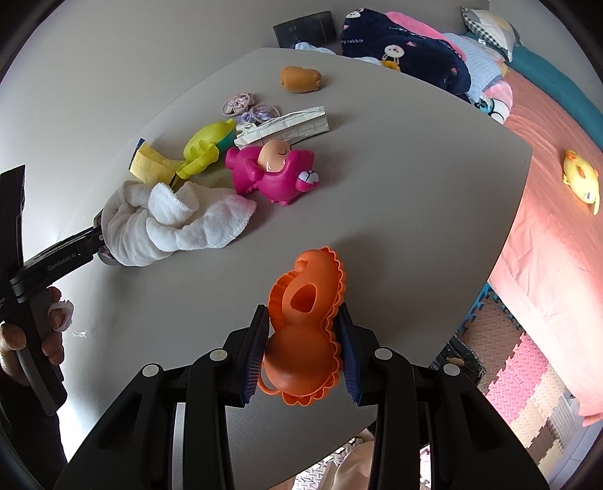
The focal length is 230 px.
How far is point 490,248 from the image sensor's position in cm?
11.8

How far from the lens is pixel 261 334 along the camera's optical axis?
9.6 cm

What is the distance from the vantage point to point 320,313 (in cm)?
10.1

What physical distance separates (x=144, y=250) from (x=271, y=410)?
0.14 metres

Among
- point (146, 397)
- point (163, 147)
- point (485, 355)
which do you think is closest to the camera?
point (146, 397)

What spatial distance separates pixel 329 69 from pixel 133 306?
0.34 metres

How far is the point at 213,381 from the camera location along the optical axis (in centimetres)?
6.2

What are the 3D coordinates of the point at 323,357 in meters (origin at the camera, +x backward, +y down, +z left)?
(-0.092, 0.044, -0.010)

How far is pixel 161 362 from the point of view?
0.14 metres

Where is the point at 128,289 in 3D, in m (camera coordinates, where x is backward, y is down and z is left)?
(-0.168, 0.033, 0.158)

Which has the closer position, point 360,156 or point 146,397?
point 146,397

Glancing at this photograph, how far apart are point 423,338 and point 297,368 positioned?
0.07 meters

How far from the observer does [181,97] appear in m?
0.30

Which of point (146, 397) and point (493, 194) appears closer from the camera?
point (146, 397)

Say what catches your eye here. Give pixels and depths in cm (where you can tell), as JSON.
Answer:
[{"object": "potato toy", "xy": [299, 79], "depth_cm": 19.3}, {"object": "pink toy", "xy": [271, 173], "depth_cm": 13.3}, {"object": "orange plastic mould", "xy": [305, 339], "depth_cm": 9.5}, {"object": "white towel", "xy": [169, 222], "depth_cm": 13.7}, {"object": "pink bed", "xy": [547, 226]}]

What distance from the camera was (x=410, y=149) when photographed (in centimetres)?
15.7

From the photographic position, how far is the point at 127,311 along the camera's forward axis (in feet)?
0.52

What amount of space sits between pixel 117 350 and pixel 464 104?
0.43 metres
